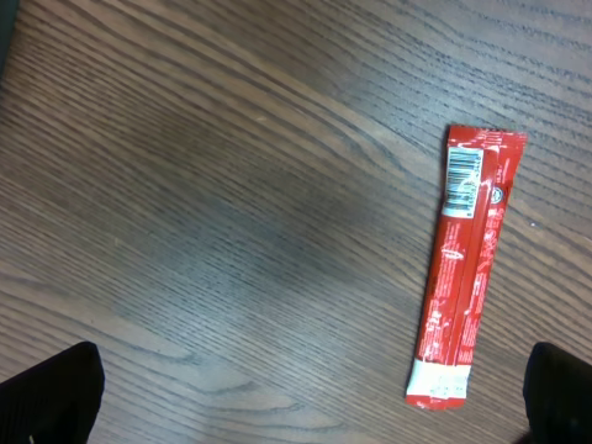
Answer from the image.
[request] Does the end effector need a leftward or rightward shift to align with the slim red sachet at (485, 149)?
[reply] right
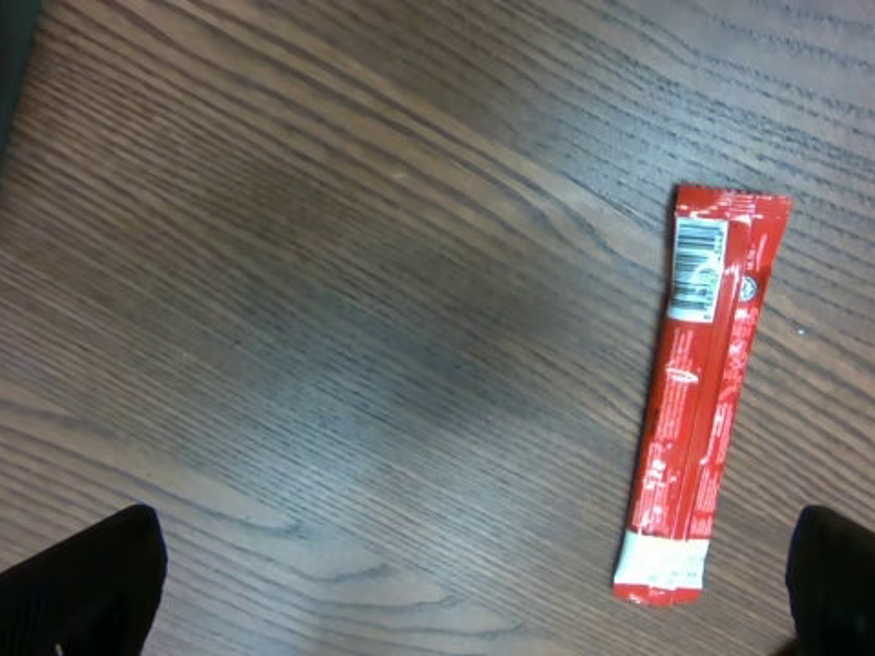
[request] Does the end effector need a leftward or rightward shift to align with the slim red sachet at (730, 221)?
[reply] right
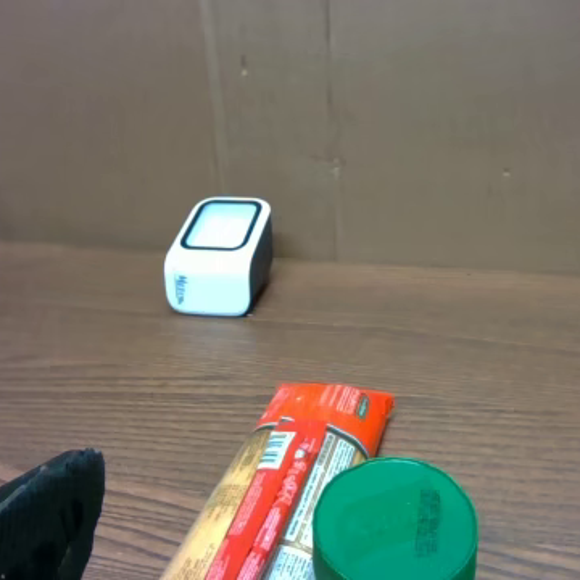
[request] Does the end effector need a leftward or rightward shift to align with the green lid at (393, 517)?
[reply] right
